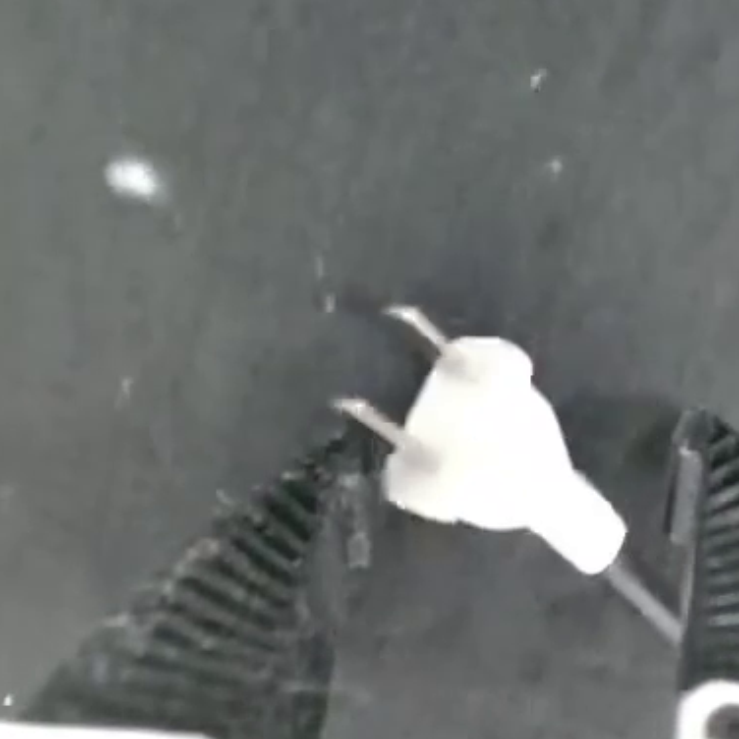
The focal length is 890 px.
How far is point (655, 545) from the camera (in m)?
0.142
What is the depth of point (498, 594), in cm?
14.6
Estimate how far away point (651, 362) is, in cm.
12.5
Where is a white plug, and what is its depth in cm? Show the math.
Pixel: (478, 456)
Edges: (461, 522), (522, 351)
Apparent size = sqrt((522 - 461)**2 + (522 - 351)**2) = 182 px
True size ~ 2.4 cm
Depth = focal length * true size / apparent size = 890 * 2.4 / 182 = 11.7 cm
